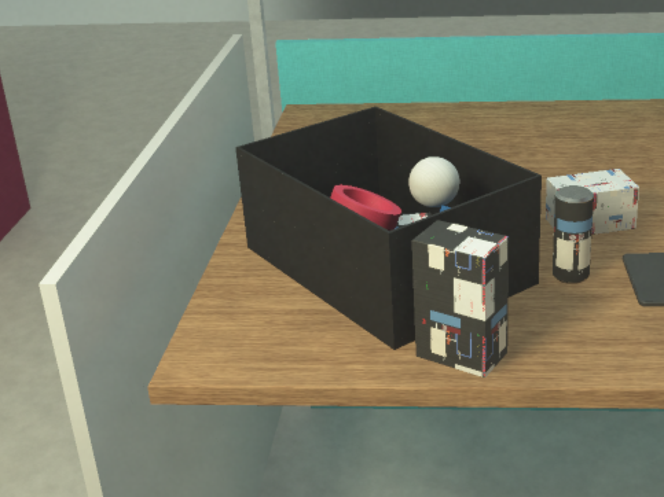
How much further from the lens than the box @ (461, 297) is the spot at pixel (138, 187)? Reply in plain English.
My estimate is 0.29 meters.
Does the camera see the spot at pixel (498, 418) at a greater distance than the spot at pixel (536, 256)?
yes
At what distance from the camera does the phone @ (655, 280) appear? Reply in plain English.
Maybe 1.37 meters.
